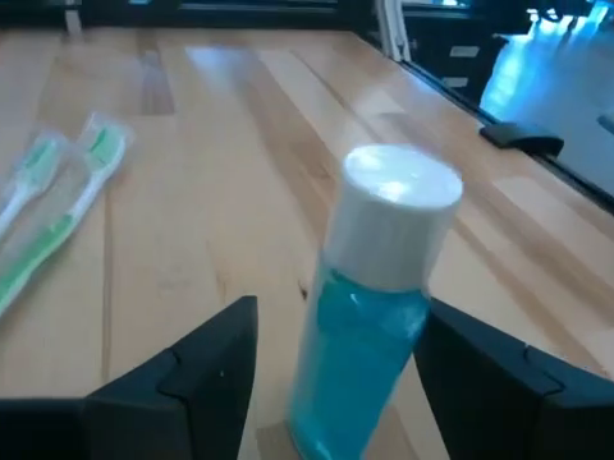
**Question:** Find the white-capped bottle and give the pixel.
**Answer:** (x=375, y=307)

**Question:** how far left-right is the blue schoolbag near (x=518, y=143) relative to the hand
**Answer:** I can't tell, because I don't see any blue schoolbag.

